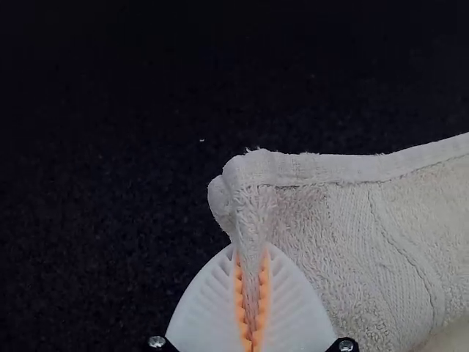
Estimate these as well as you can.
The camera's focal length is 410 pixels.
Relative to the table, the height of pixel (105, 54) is 0.0 centimetres.
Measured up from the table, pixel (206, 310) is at 8.2 centimetres.
